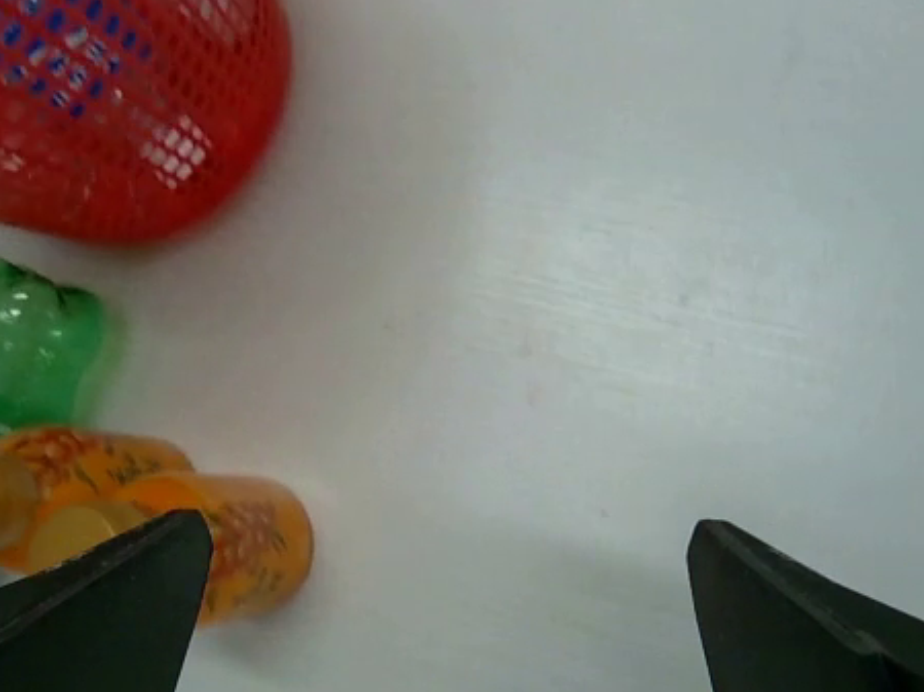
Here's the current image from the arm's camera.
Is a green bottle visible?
yes
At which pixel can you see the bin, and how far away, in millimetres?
(50, 87), 271mm
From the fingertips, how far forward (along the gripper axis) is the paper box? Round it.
No paper box in view, so I can't say.
